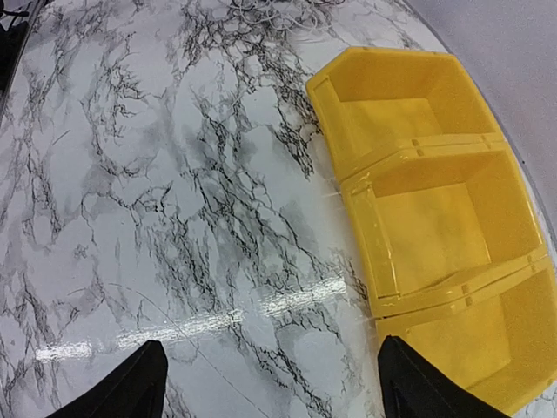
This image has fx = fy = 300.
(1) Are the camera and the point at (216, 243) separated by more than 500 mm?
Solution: no
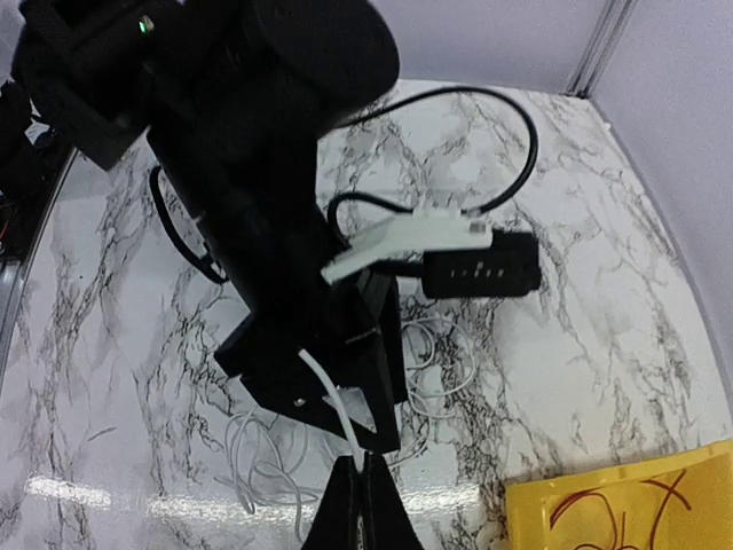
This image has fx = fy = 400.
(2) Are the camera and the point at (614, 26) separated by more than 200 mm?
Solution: yes
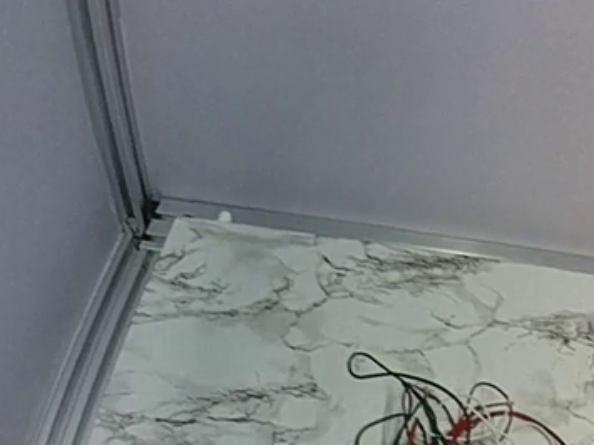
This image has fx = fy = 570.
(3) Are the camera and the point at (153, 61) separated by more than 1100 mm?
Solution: no
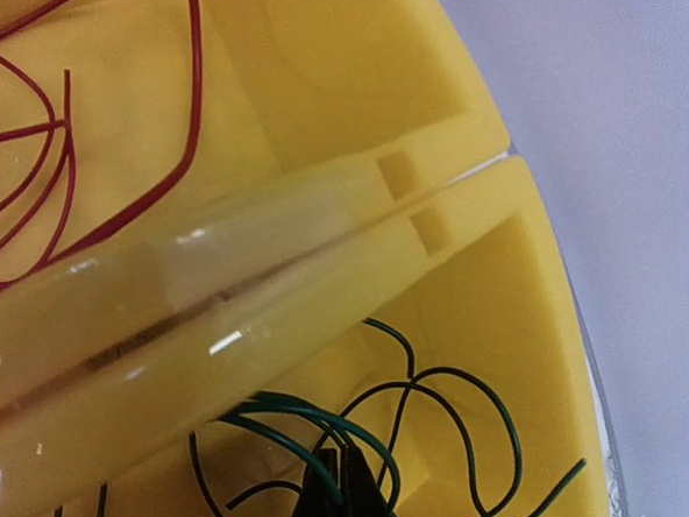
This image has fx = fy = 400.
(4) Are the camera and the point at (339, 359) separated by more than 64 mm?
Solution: yes
